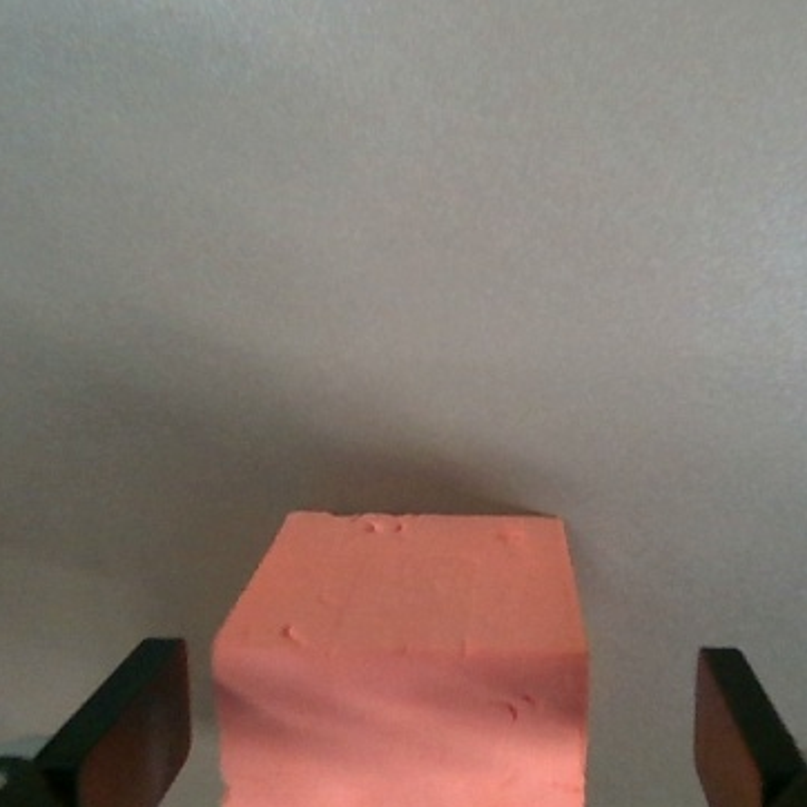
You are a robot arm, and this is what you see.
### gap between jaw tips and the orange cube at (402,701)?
2.6 cm.

